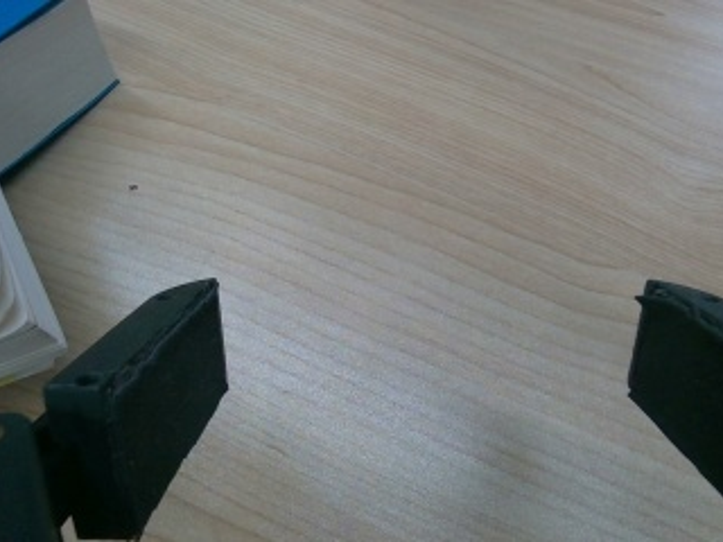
When pixel [674, 32] and pixel [213, 504] are compared by distance to the camera, the closer is pixel [213, 504].
Pixel [615, 231] is at a depth of 6.4 inches.
Between pixel [563, 235] and pixel [611, 114], the one that lies farther from the camera is pixel [611, 114].
Relative to the camera, pixel [283, 84] sits at a depth of 7.7 inches.
In this image, the depth of pixel [186, 25] is roughly 8.4 inches.
